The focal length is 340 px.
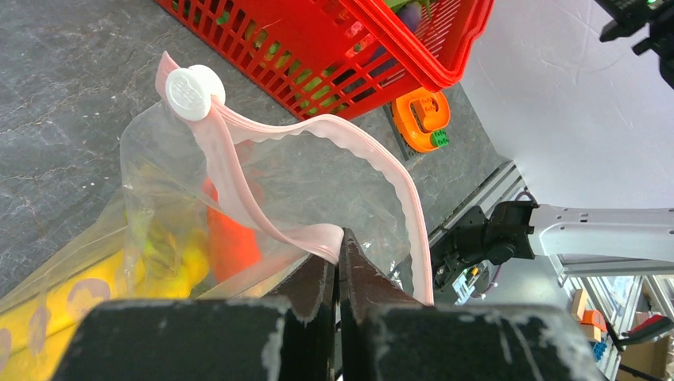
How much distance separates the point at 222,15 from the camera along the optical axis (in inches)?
15.08

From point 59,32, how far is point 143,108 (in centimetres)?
10.7

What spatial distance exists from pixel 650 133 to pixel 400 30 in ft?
1.979

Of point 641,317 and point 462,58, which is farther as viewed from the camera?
point 641,317

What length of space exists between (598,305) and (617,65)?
1.956ft

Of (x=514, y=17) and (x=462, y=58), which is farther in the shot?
(x=514, y=17)

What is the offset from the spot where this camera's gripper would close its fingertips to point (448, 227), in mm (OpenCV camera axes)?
(194, 46, 472)

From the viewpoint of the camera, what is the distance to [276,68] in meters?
0.417

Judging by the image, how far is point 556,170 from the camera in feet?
2.465

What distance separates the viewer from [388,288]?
0.084 meters

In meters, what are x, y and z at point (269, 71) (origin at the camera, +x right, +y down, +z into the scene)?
(-0.092, -0.153, 0.433)

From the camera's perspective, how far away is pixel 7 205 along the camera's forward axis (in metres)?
0.306

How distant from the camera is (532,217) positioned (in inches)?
19.78

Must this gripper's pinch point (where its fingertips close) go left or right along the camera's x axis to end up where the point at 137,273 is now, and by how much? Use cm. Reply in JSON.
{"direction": "left", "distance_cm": 18.6}

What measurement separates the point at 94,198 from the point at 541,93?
782mm

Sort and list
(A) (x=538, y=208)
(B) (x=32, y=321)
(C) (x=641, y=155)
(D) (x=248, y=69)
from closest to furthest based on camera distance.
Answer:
(B) (x=32, y=321) < (D) (x=248, y=69) < (A) (x=538, y=208) < (C) (x=641, y=155)

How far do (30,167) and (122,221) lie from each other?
0.303 feet

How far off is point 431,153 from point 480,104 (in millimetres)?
241

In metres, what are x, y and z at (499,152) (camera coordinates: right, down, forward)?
(0.363, -0.092, 0.792)

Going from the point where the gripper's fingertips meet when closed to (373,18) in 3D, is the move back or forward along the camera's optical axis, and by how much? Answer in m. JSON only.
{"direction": "forward", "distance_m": 0.137}

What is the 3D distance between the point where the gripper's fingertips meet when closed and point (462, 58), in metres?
0.265

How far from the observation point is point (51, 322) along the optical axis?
28.5 cm

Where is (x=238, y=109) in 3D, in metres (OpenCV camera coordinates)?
(-0.138, -0.108, 0.452)

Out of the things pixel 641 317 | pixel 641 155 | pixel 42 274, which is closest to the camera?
pixel 42 274

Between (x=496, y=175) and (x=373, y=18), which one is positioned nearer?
(x=373, y=18)

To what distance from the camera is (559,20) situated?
0.627 m

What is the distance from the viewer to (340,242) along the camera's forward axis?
12.4cm
